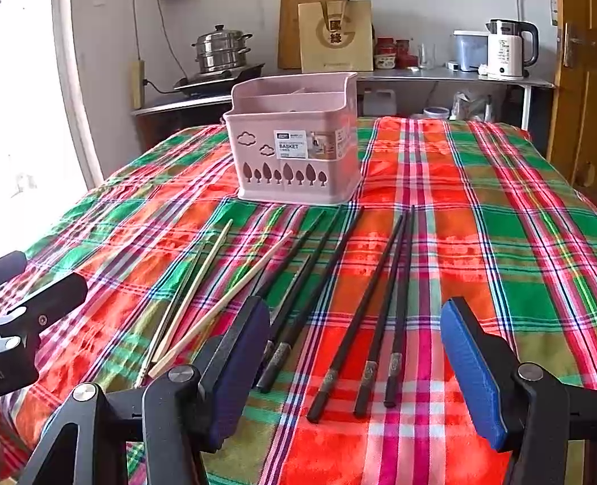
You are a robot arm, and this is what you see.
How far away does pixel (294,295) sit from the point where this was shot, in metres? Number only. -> 0.277
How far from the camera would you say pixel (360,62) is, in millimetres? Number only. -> 1316
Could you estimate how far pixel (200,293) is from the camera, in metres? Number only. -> 0.296
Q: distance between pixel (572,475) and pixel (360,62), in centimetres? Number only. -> 150.1
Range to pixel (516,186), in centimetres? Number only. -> 37.0
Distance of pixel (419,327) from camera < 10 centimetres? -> no
